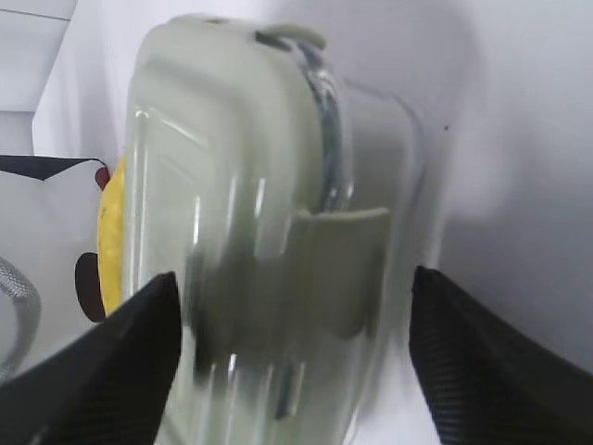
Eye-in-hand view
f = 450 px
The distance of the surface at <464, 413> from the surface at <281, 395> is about 5cm.
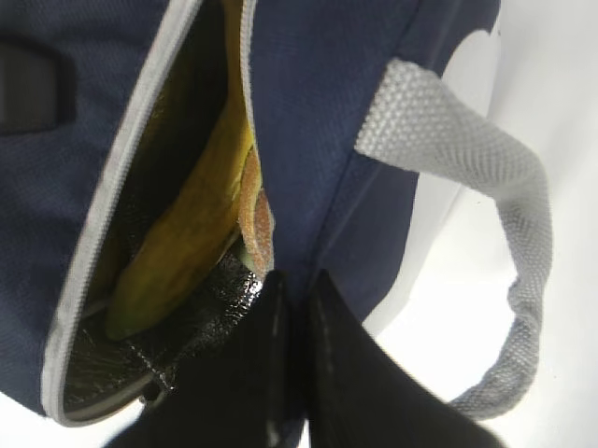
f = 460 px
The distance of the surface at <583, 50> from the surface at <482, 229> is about 12cm.
